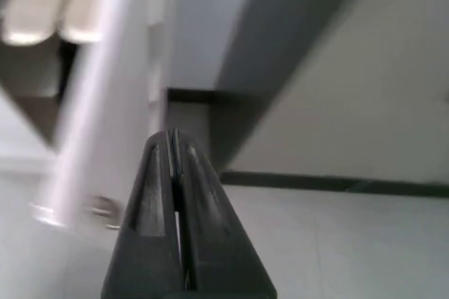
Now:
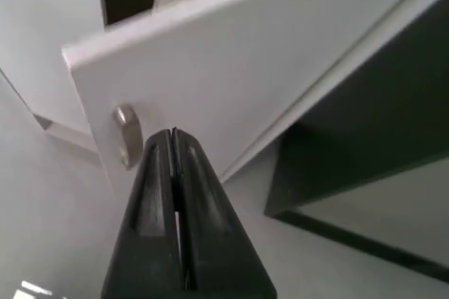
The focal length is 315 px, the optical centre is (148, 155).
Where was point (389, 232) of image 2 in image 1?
[309, 164]
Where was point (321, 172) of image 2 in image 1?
[230, 129]
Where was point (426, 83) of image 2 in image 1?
[266, 28]
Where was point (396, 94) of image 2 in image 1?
[255, 43]
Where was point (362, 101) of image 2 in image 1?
[241, 57]
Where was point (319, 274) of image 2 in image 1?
[273, 221]
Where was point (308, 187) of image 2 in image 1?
[226, 146]
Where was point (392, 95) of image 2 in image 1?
[253, 45]
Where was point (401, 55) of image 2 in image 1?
[253, 9]
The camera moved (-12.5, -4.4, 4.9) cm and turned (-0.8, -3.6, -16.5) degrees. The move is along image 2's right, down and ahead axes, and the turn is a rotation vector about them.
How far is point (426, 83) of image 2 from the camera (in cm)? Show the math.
In image 1: (266, 28)
Lens distortion: small
Corrected for the turn = (266, 28) rotated by (0.8, 3.6, 16.5) degrees = (323, 62)
Parallax in x = 323 - 426 = -103 px
Pixels from centre = 323 - 148 = 175 px
Depth = (focal length · move right - pixels from centre · move ahead) / parallax = (315 · (-12.5) - 175 · 4.9) / (-103) = (-3937.5 - 857.5) / (-103) = -4795 / (-103) = 46.6 cm
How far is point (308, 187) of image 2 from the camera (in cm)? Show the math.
In image 1: (226, 146)
Lens distortion: small
Corrected for the turn = (226, 146) rotated by (0.8, 3.6, 16.5) degrees = (247, 167)
Parallax in x = 247 - 308 = -61 px
Pixels from centre = 247 - 148 = 99 px
Depth = (focal length · move right - pixels from centre · move ahead) / parallax = (315 · (-12.5) - 99 · 4.9) / (-61) = (-3937.5 - 485.1) / (-61) = -4422.6 / (-61) = 72.5 cm
